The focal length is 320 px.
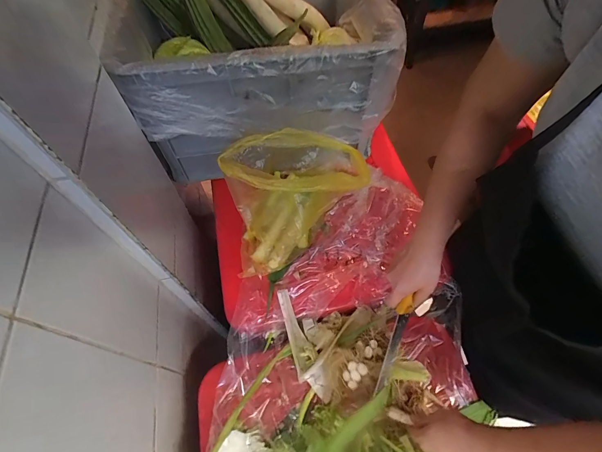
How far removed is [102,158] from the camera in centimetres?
62.7

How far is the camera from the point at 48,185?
36.8 cm

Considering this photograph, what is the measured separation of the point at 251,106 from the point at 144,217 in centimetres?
41.0

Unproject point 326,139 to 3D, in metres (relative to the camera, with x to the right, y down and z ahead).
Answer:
(0.054, -0.183, 0.677)

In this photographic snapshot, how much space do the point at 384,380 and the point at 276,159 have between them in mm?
449

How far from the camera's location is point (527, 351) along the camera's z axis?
0.484 meters

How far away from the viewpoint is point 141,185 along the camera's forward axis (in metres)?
0.731

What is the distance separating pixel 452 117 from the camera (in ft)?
6.844

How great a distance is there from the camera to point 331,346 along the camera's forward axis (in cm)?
57.2

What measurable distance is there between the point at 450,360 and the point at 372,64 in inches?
21.63

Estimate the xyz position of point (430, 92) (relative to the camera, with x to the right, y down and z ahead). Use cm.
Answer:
(79.2, -81.5, 195.5)

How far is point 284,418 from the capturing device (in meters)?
0.543

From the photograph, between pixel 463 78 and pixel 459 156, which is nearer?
pixel 459 156

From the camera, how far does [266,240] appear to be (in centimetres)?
62.8

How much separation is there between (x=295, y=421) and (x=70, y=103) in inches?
24.42

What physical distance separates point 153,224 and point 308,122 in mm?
485

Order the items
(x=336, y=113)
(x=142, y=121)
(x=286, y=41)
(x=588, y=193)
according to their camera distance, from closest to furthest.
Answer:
(x=588, y=193) < (x=142, y=121) < (x=336, y=113) < (x=286, y=41)

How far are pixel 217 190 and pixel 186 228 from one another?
0.588 feet

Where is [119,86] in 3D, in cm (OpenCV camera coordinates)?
(-30.8, -23.7, 54.2)

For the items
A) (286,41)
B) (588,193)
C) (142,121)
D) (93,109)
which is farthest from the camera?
(286,41)

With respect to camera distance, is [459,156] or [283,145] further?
[283,145]

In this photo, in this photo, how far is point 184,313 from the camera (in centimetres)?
75.5

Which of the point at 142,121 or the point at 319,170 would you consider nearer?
the point at 142,121
